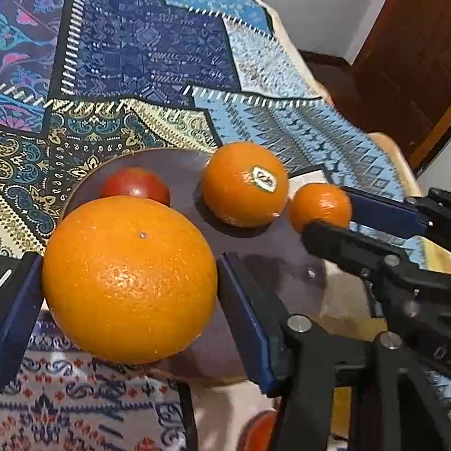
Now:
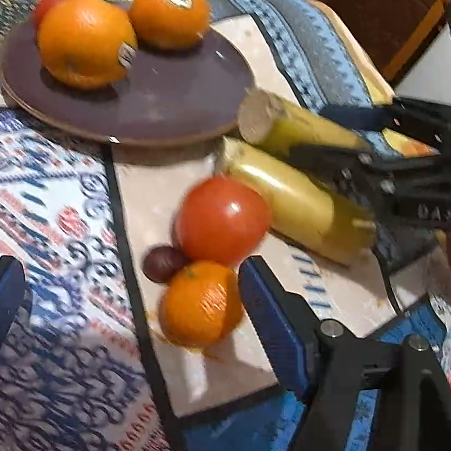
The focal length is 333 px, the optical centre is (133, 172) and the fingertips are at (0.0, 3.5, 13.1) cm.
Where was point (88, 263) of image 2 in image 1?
out of view
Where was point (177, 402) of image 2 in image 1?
out of view
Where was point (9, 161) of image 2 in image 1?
[82, 389]
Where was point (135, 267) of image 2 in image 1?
out of view
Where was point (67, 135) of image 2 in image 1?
[142, 364]
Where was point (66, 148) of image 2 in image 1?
[141, 375]
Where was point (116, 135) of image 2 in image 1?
[197, 377]
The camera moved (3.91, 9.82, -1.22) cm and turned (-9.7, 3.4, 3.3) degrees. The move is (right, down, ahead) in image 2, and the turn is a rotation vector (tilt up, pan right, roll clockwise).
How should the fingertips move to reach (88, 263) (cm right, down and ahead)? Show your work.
Match in image 1: out of view, so can't triangulate
Depth ≈ 15.4 cm
Right of the camera ≈ -2.1 cm
Down from the camera ≈ 4.4 cm
From the fingertips = (right, down, depth) - fingertips = (-2.1, 4.4, 15.4) - (0.0, 3.5, 13.1) = (-2.1, 0.9, 2.3) cm
Between the fingers? no
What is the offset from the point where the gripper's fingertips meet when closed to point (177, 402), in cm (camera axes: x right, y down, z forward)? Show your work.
Match in image 1: out of view, so can't triangulate
Depth ≈ 11.6 cm
Right of the camera ≈ 1.9 cm
Down from the camera ≈ 9.8 cm
From the fingertips = (right, down, depth) - fingertips = (1.9, 9.8, 11.6) - (0.0, 3.5, 13.1) = (1.9, 6.3, -1.5) cm
Between the fingers? no
